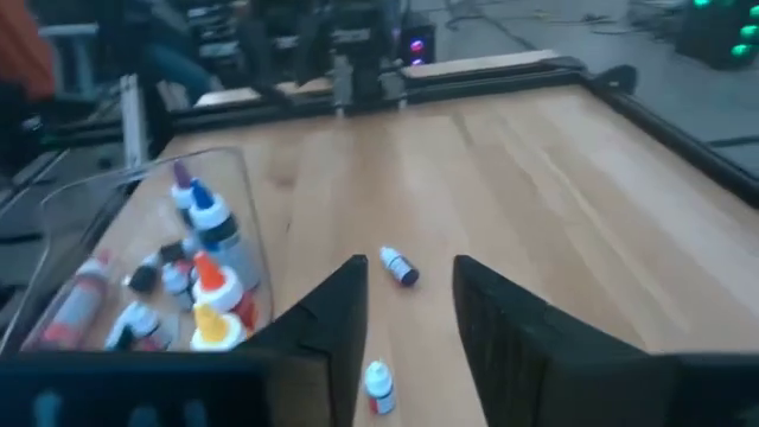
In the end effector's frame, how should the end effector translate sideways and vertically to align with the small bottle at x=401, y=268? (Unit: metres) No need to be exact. The in-plane displacement from the gripper axis to the small bottle at x=401, y=268 amounts to 0.01 m to the right and 0.11 m down.
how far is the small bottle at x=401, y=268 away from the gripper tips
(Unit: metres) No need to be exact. Right now, the small bottle at x=401, y=268 is 0.24 m from the gripper tips.
